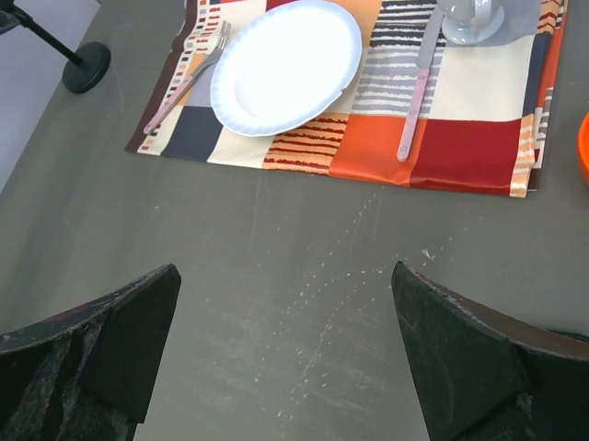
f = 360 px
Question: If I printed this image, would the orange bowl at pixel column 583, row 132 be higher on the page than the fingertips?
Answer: Yep.

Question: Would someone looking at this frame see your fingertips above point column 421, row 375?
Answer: Yep.

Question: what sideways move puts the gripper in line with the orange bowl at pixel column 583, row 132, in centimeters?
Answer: 23.6 cm right.

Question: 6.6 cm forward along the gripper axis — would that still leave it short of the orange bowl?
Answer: Yep.

